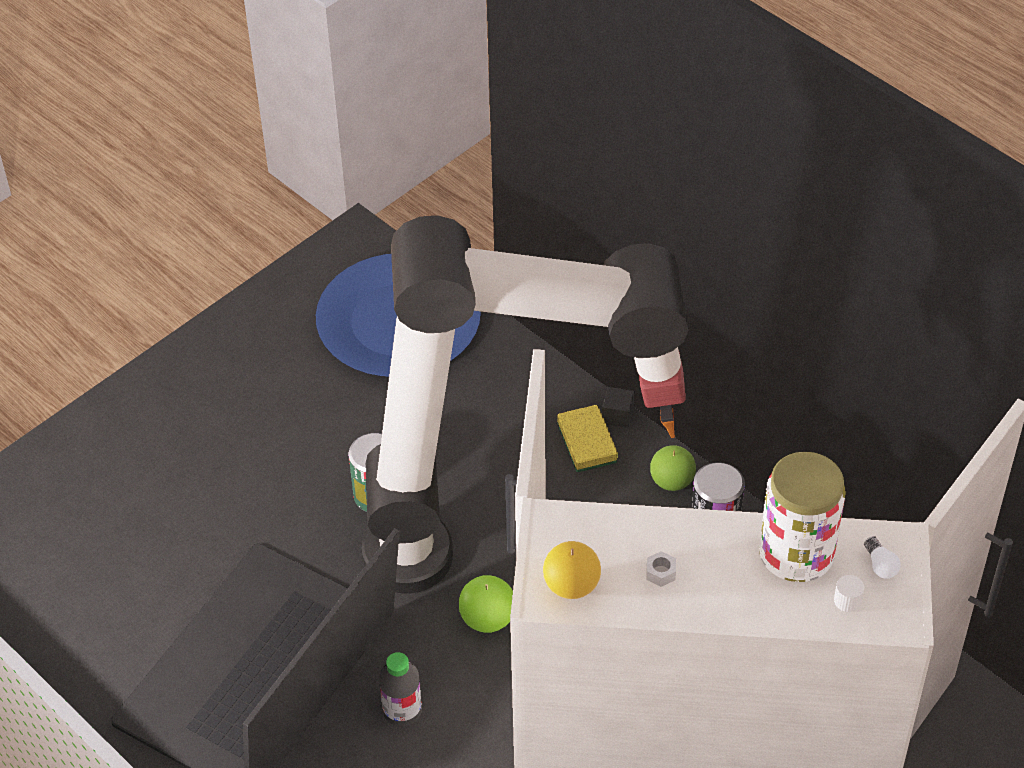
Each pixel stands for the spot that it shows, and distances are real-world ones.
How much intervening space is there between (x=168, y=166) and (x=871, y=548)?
2.57 metres

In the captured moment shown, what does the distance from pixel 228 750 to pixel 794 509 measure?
40.36 inches

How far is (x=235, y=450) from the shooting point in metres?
3.31

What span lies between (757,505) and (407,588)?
54.3 centimetres

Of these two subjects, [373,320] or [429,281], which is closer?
[429,281]

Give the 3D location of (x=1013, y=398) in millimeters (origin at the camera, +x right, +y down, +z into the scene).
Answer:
(743, 21, 3191)

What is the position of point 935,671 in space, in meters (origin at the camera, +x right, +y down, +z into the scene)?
(0.568, 0.385, 2.886)

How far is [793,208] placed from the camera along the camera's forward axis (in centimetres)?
332.1

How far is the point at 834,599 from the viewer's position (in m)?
2.39

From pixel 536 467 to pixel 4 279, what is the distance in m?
2.11

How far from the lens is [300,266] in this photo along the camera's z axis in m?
3.56

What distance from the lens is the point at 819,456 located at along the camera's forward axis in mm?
2341

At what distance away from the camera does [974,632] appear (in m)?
3.63

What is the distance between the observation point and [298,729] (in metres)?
2.96

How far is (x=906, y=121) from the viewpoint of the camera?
3.01m

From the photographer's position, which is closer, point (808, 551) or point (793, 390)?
point (808, 551)
